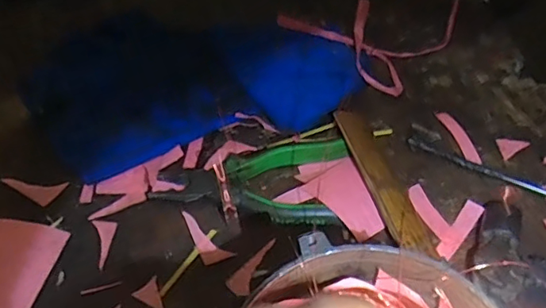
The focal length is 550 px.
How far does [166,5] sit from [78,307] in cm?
36.1

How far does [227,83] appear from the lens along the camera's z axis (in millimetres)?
545

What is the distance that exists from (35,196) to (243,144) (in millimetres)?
199

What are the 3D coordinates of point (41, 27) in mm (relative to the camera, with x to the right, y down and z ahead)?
(-281, -154, 664)

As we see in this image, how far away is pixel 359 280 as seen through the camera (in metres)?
0.283

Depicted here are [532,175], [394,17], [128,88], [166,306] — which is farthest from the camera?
[394,17]

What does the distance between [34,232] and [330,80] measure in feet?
1.004

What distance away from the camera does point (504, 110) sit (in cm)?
55.2

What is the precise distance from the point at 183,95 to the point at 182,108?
0.014 metres

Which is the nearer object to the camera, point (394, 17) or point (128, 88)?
point (128, 88)

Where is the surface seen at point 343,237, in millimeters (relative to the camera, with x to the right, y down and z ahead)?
(59, 71, 461)

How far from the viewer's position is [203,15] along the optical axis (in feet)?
1.968

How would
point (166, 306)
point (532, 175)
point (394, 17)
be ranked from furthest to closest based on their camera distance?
point (394, 17), point (532, 175), point (166, 306)

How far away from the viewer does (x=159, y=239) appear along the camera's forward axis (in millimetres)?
474

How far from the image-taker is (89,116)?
21.55 inches

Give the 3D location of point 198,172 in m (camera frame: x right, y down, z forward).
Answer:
(-0.070, 0.017, 0.508)

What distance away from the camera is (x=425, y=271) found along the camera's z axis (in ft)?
0.903

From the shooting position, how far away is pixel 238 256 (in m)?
0.463

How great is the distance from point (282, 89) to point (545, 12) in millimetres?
1435

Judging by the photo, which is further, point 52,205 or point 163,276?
point 52,205

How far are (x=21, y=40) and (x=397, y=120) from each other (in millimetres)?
448

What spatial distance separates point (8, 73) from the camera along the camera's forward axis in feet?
2.012

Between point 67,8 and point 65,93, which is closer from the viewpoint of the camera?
point 65,93
